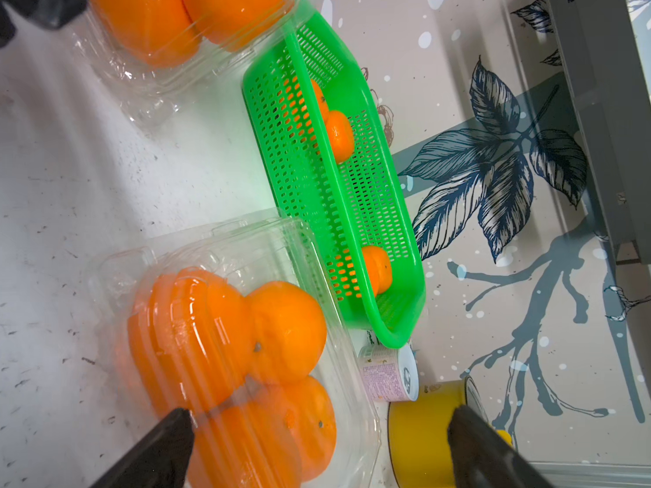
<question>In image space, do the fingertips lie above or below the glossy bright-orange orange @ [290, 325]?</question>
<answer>Below</answer>
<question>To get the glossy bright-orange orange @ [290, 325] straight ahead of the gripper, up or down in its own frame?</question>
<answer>Down</answer>
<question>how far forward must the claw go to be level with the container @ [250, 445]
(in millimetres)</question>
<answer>About 29 mm</answer>
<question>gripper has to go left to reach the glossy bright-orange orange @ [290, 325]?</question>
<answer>Yes</answer>
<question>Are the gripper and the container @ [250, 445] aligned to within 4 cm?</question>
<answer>No</answer>
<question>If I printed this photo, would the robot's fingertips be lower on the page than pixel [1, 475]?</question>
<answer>No</answer>
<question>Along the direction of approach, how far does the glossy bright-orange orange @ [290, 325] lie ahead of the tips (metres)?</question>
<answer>About 0.101 m</answer>
